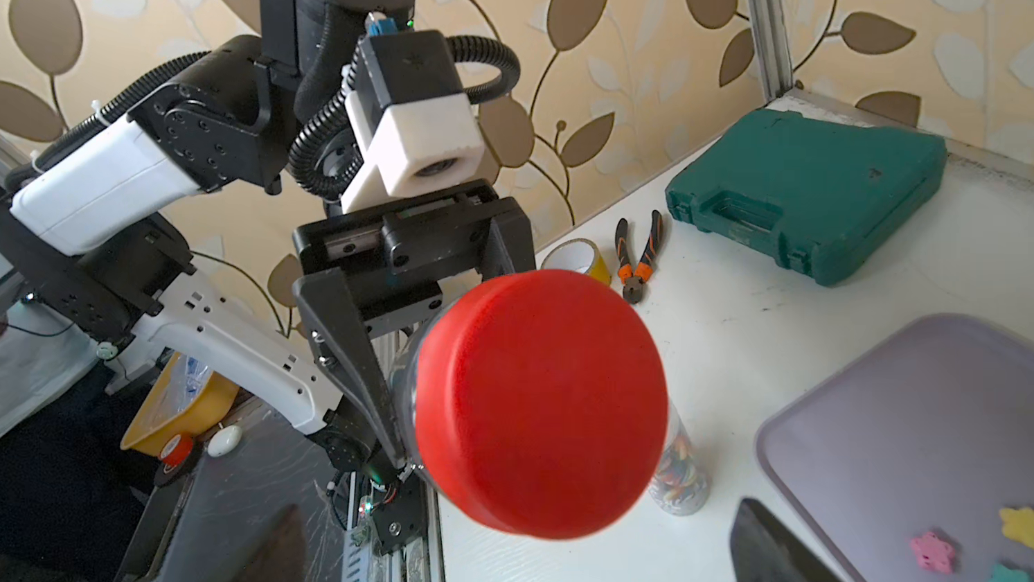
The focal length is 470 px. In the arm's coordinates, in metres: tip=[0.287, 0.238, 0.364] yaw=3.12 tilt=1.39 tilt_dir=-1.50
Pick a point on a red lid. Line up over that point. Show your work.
Red lid: pixel (539, 402)
Where the gripper would land: below the picture
Offset right in the picture: about 0.009 m
Offset up in the picture: about 0.024 m
Picture right, in the arm's axes = (cos(yaw), sin(yaw)) = (cos(3.12), sin(3.12)) = (-1.000, 0.022)
Picture up, in the arm's axes = (-sin(yaw), cos(yaw)) = (-0.022, -1.000)
Move = offset right * picture right + offset up * picture up = 0.009 * (-1.000, 0.022) + 0.024 * (-0.022, -1.000) = (-0.010, -0.024) m
New position = tip + move = (0.287, 0.238) + (-0.010, -0.024) = (0.277, 0.214) m
Length of the move = sqrt((-0.010)^2 + (-0.024)^2) = 0.026 m
Already lined up (within 0.02 m)? 0.026 >= 0.02, so no
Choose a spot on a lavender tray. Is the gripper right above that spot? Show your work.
Lavender tray: pixel (953, 422)
Where the gripper would land: below the picture
Offset right in the picture: about 0.206 m
Offset up in the picture: about 0.168 m
Picture right, in the arm's axes = (cos(yaw), sin(yaw)) = (cos(3.12), sin(3.12)) = (-1.000, 0.022)
Picture up, in the arm's axes = (-sin(yaw), cos(yaw)) = (-0.022, -1.000)
Move = offset right * picture right + offset up * picture up = 0.206 * (-1.000, 0.022) + 0.168 * (-0.022, -1.000) = (-0.210, -0.163) m
New position = tip + move = (0.287, 0.238) + (-0.210, -0.163) = (0.077, 0.075) m
Length of the move = sqrt((-0.210)^2 + (-0.163)^2) = 0.266 m
Lined up (within 0.02 m)? 0.266 >= 0.02, so no
